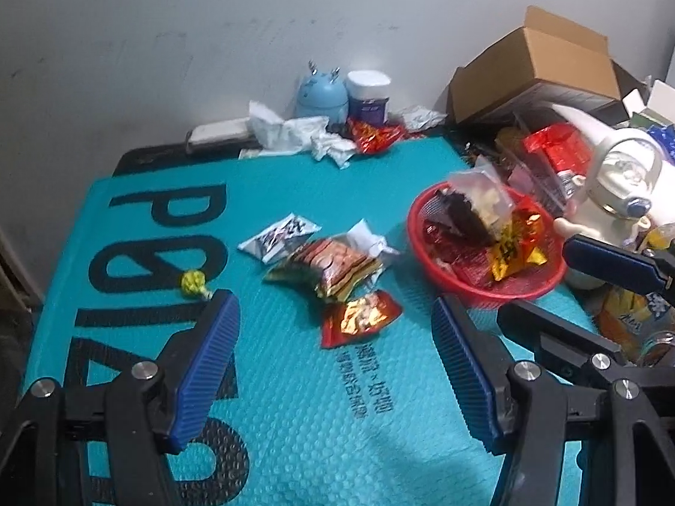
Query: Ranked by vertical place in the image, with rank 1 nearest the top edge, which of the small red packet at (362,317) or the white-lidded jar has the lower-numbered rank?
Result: the white-lidded jar
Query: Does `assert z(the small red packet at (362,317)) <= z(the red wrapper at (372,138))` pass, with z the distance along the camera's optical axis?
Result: yes
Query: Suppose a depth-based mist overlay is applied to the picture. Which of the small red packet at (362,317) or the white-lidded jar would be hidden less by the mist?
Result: the small red packet
